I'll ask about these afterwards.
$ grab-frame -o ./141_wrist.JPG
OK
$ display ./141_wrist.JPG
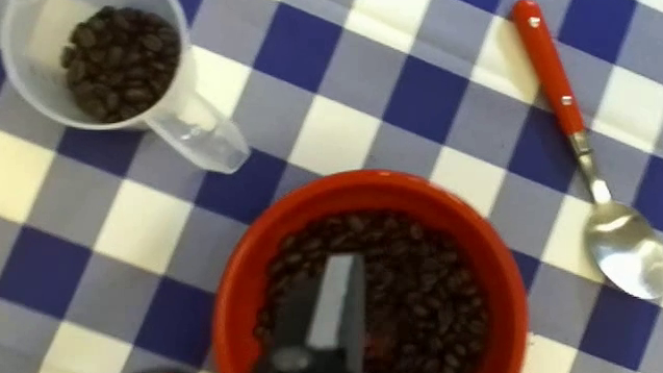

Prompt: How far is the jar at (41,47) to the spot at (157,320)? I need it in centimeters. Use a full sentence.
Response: Going straight from the jar at (41,47) to the spot at (157,320) covers 15.8 centimeters.

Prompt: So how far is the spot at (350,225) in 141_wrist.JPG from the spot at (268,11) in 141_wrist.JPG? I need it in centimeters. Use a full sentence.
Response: The direct distance between the spot at (350,225) in 141_wrist.JPG and the spot at (268,11) in 141_wrist.JPG works out to 13.6 centimeters.

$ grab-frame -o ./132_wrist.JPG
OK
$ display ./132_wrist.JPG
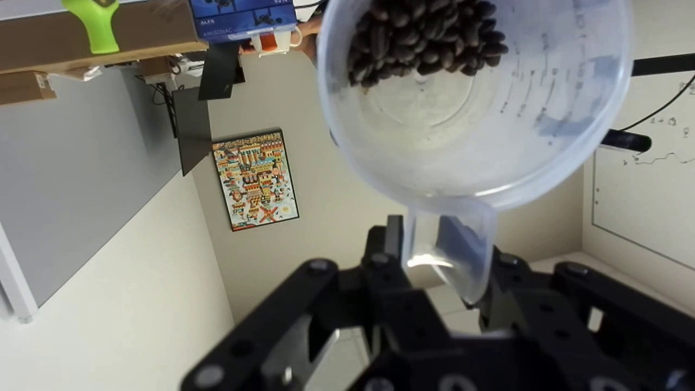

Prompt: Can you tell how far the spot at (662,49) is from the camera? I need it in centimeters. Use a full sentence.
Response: The spot at (662,49) has a depth from the camera of 275.1 centimeters.

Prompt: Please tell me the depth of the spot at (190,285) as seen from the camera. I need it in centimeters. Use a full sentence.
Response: The depth of the spot at (190,285) is 290.3 centimeters.

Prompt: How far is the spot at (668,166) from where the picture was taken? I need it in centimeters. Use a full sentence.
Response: The spot at (668,166) has a depth from the camera of 297.0 centimeters.

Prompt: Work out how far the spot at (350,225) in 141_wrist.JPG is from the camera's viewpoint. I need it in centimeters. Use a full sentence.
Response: The spot at (350,225) in 141_wrist.JPG lies at roughly 42.5 centimeters from the camera.

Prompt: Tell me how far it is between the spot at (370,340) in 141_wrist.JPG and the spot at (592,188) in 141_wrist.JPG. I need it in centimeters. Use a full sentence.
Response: Taking depth into account, the spot at (370,340) in 141_wrist.JPG and the spot at (592,188) in 141_wrist.JPG are 16.1 centimeters apart.

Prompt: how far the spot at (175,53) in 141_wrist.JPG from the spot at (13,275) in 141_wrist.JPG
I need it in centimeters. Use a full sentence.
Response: A string stretched from the spot at (175,53) in 141_wrist.JPG to the spot at (13,275) in 141_wrist.JPG would measure 15.2 centimeters.

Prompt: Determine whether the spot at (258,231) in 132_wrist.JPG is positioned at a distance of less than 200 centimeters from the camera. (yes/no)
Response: no

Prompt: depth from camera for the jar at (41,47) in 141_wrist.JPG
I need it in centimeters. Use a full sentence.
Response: The depth of the jar at (41,47) in 141_wrist.JPG is 40.7 centimeters.

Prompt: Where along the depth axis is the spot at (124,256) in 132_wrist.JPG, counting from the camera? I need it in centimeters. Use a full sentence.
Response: From the lens, the spot at (124,256) in 132_wrist.JPG is about 195.6 centimeters away.

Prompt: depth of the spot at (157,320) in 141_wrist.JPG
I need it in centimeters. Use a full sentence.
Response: The camera is separated from the spot at (157,320) in 141_wrist.JPG by 44.5 centimeters.

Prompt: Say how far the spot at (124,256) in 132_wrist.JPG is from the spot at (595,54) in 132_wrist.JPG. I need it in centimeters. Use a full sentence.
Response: The distance from the spot at (124,256) in 132_wrist.JPG to the spot at (595,54) in 132_wrist.JPG is 219.3 centimeters.

